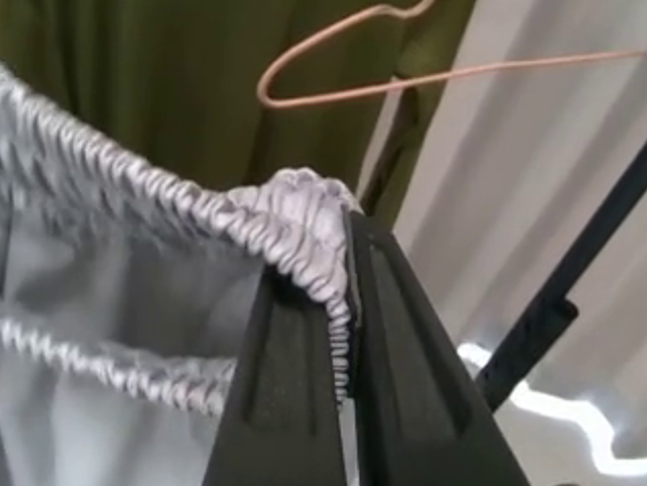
**How far does the point at (x=627, y=317) sit from the point at (x=82, y=76), in feet? Return JSON.**
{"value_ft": 3.9}

**Which of these is closer to the viewer: the point at (x=484, y=150) or the point at (x=178, y=137)? Return JSON.**
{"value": "point at (x=178, y=137)"}

**Please report the distance between the lens and the point at (x=523, y=150). Measure in feet. Return JSON.**
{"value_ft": 4.0}

